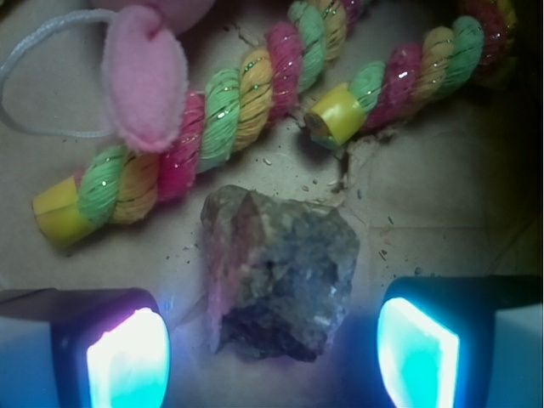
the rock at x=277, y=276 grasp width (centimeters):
3.0
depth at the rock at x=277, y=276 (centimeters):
4.7
